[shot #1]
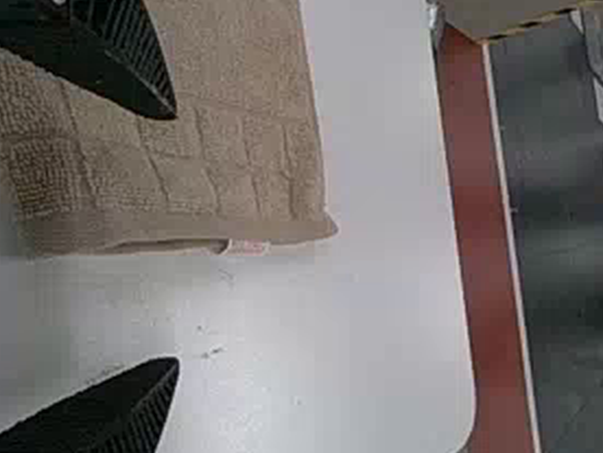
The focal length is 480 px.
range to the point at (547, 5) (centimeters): 227.4
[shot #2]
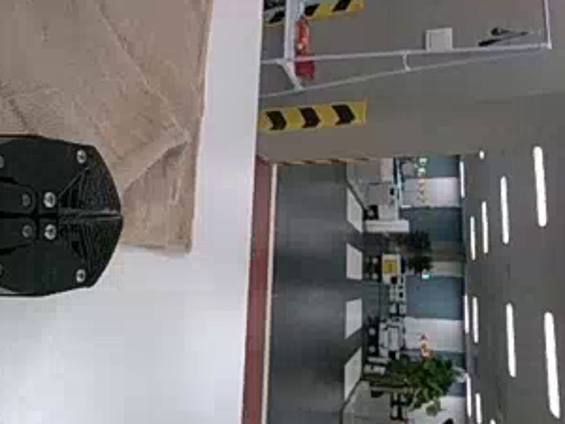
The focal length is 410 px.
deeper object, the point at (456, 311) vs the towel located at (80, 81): point at (456, 311)
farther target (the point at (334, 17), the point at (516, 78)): point at (334, 17)
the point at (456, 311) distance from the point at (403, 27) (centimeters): 1397.1
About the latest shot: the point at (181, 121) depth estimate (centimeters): 42.1
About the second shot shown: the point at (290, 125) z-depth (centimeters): 231.3
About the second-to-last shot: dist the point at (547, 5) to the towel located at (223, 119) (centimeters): 261.6
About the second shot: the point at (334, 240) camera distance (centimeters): 573.9
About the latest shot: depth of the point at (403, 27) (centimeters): 216.9
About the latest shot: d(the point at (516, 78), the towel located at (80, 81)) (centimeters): 212.3
